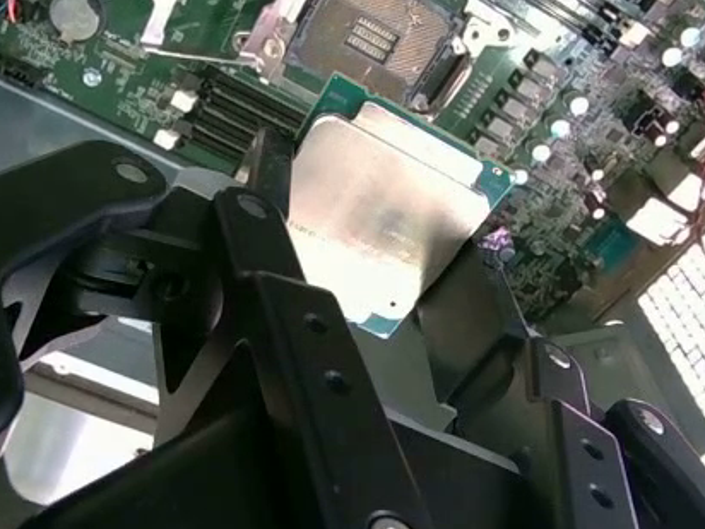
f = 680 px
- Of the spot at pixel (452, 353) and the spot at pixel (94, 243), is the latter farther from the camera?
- no
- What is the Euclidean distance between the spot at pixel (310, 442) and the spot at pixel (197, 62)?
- 252 millimeters
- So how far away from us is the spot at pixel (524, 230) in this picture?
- 343 millimeters
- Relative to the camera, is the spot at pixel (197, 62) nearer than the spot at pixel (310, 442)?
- no
